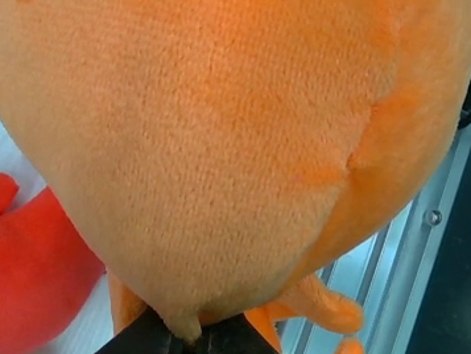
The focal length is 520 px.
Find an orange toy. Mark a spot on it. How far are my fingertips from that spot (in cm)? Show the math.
Where the fingertips would meet: pixel (199, 281), depth ≈ 14.9 cm
Orange toy: pixel (230, 79), depth ≈ 8.0 cm
Ahead = object depth - fingertip depth = 8.0 - 14.9 = -6.9 cm
Right of the fingertips ≈ 0.7 cm
Down from the fingertips ≈ -3.9 cm
Distance = sqrt(ahead^2 + right^2 + down^2) = sqrt((-6.9)^2 + 0.7^2 + (-3.9)^2) = 8.0 cm
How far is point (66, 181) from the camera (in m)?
0.094
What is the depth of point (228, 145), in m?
0.082
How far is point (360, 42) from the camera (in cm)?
8.2
